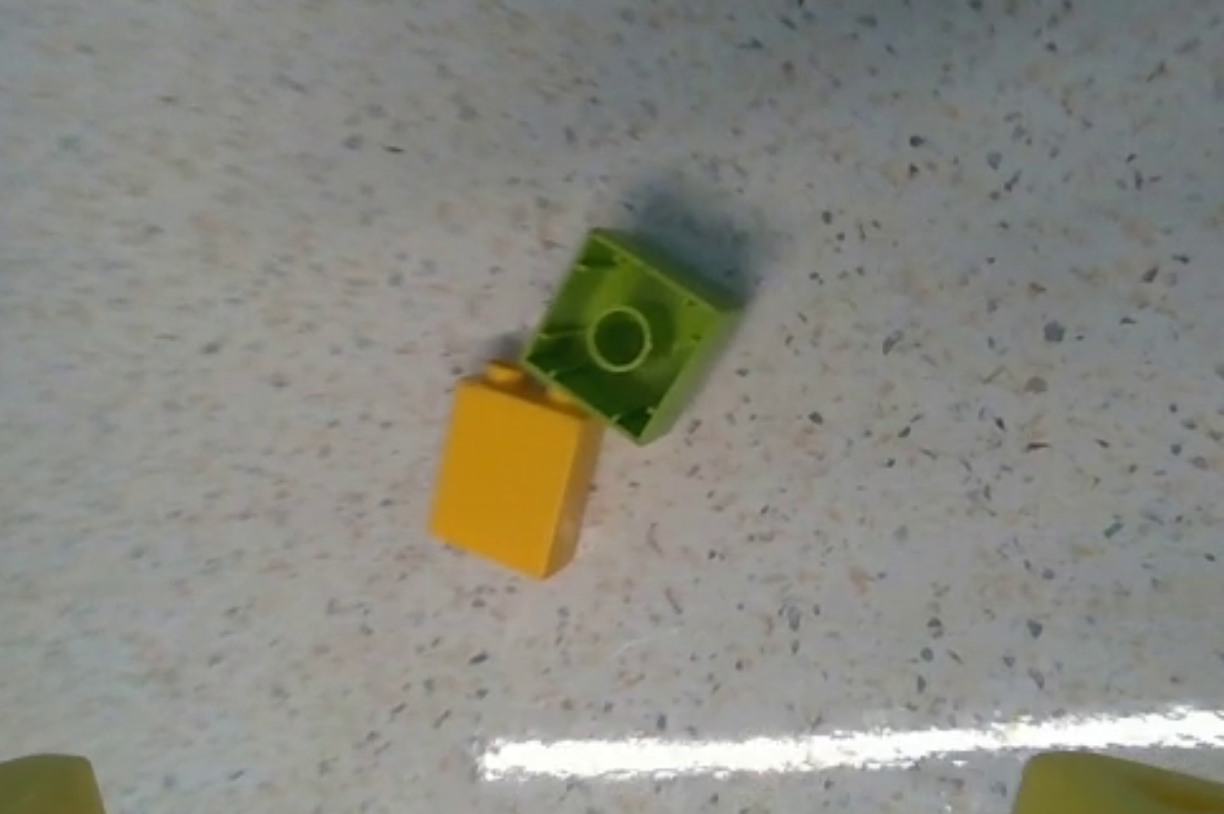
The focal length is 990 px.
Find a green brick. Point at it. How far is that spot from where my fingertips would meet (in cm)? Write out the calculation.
Where the fingertips would meet: at (554, 805), depth: about 9.3 cm
Green brick: at (633, 327), depth: about 20.0 cm
Forward = object depth - fingertip depth = 20.0 - 9.3 = 10.7 cm
Right of the fingertips: about 1.7 cm
Down from the fingertips: about -5.7 cm
Total distance = sqrt(forward^2 + right^2 + down^2) = sqrt(10.7^2 + 1.7^2 + (-5.7)^2) = 12.2 cm
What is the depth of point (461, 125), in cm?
22.7
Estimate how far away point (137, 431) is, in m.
0.285
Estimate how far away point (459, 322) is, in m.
0.235
